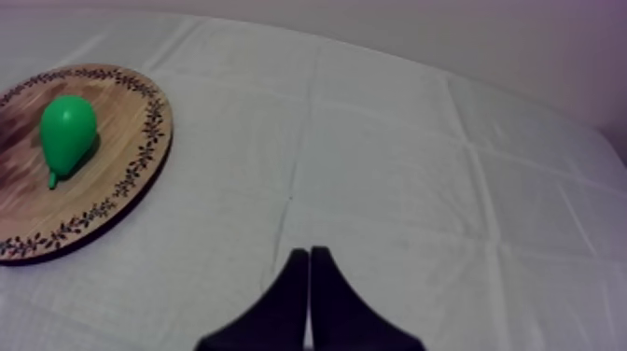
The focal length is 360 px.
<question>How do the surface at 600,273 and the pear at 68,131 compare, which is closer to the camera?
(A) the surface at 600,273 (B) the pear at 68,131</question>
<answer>B</answer>
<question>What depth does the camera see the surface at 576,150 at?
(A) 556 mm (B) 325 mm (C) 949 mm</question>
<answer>A</answer>
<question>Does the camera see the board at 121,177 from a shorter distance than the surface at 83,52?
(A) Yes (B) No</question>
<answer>A</answer>
